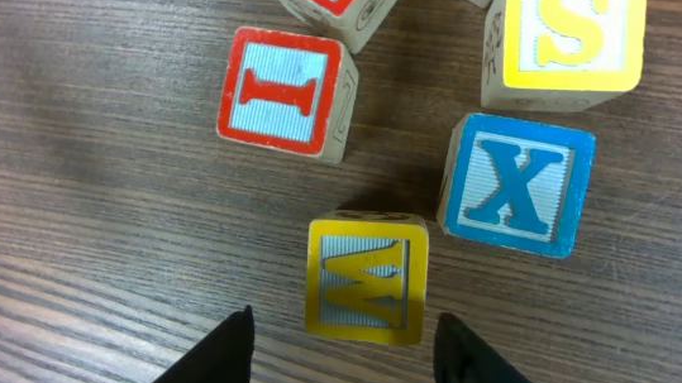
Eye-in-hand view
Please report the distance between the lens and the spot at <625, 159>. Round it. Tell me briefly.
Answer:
The spot at <625, 159> sits 12 cm from the camera.
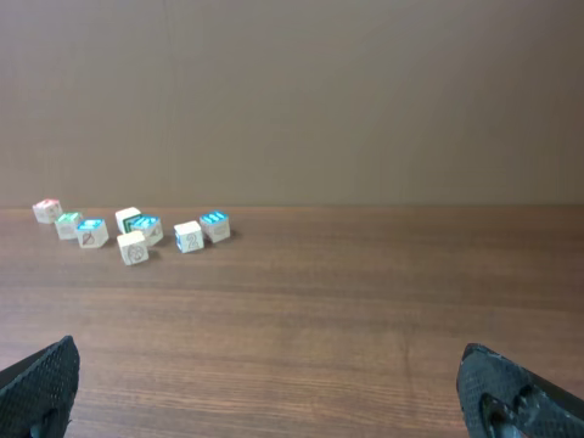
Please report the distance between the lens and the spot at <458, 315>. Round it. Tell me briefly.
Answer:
The spot at <458, 315> sits 39 cm from the camera.
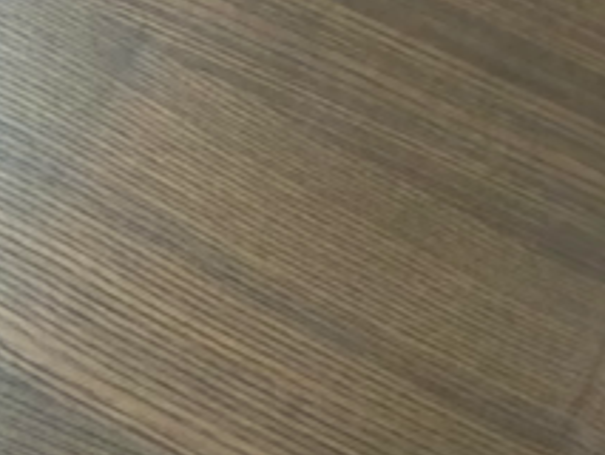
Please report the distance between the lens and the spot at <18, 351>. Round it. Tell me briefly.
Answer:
The spot at <18, 351> sits 24 cm from the camera.
